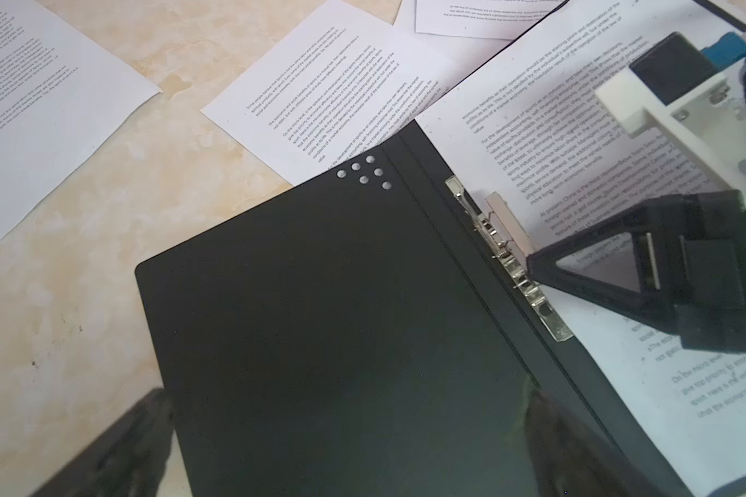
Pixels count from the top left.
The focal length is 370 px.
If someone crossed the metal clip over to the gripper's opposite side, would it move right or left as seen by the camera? Left
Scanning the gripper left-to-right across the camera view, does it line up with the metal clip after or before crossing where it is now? After
